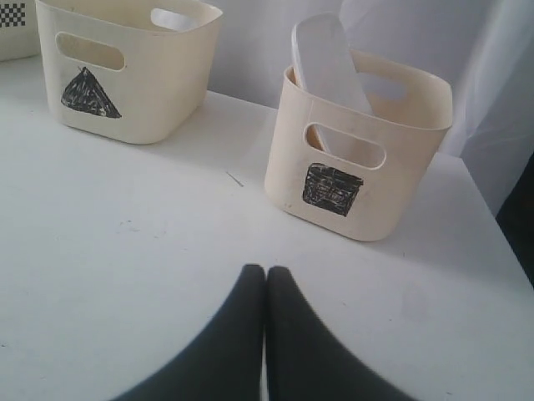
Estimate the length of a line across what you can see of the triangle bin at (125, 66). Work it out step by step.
Real span ≈ 22.8 cm
Edges: (44, 72), (209, 72)
Span in pixels = 209 - 44 = 165 px
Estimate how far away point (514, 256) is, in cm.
49.5
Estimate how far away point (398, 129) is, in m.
0.383
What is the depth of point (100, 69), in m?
0.464
